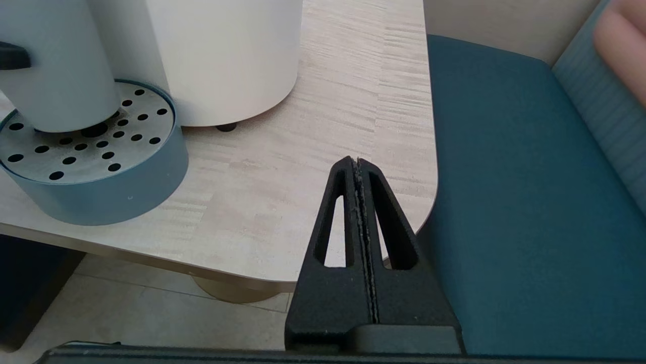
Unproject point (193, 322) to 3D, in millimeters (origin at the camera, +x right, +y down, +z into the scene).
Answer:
(-368, 395, 911)

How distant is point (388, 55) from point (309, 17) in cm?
14.5

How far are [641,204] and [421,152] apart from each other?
0.700 meters

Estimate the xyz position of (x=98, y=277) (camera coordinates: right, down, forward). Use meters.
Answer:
(-0.678, 0.283, 0.967)

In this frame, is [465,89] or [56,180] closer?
[56,180]

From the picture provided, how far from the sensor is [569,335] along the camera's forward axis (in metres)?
0.497

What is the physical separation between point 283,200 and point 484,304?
1.352 feet

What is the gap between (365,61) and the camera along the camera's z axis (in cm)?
44.8

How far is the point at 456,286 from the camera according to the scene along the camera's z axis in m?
0.527

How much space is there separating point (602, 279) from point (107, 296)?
3.927 ft

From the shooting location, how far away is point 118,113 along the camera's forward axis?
0.857 ft

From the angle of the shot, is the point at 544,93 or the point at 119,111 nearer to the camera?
the point at 119,111

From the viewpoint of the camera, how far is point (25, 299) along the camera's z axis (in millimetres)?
805

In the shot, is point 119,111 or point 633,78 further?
point 633,78

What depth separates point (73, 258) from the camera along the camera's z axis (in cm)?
94.3

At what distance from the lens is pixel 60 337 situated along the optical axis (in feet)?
2.822

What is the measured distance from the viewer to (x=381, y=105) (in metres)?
0.390
